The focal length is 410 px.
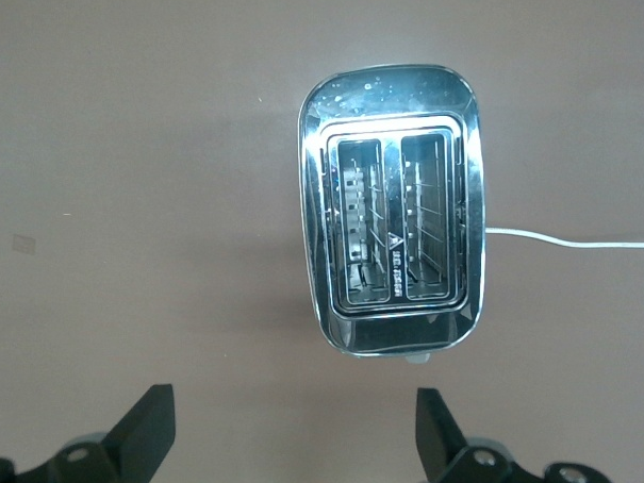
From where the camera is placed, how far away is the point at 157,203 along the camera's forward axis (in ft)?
1.754

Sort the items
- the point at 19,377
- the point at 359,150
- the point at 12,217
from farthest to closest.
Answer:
the point at 19,377 → the point at 12,217 → the point at 359,150

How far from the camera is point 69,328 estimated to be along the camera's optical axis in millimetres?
563

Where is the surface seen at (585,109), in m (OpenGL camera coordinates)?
(0.327, 0.164, -0.504)

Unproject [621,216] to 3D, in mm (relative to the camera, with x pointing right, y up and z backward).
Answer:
(386, 32, -523)

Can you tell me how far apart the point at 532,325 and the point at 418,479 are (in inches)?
10.98

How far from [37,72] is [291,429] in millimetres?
572

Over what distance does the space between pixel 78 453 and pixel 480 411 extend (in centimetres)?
56.9

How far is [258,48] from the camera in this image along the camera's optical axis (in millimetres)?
502

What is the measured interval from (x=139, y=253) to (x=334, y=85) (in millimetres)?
357

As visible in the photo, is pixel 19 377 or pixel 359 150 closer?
pixel 359 150

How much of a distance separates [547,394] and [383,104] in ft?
1.575

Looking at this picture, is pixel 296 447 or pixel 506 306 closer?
pixel 506 306

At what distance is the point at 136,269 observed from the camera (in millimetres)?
549

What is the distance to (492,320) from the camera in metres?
0.551

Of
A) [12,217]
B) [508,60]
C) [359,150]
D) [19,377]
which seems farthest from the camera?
[19,377]

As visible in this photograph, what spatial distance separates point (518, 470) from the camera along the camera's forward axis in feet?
0.347

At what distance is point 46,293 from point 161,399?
1.711 feet

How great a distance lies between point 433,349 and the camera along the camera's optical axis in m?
0.368

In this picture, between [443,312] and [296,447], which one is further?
[296,447]

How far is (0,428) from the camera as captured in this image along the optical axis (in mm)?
587

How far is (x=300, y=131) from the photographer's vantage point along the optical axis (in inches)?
13.52

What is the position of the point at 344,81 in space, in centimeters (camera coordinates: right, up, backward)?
(1.8, 13.0, -33.5)
